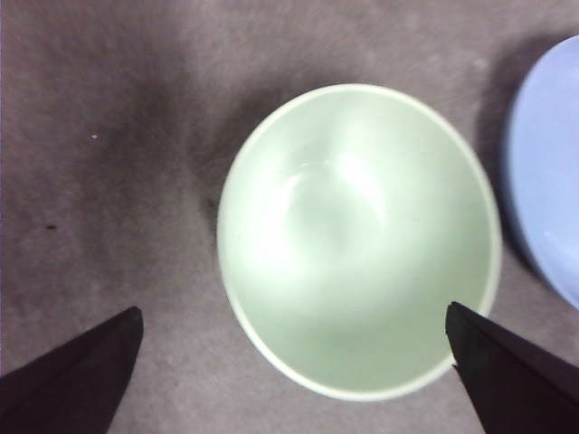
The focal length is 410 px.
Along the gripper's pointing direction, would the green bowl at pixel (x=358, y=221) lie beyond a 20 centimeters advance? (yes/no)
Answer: no
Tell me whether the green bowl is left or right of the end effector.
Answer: Going by the photo, right.
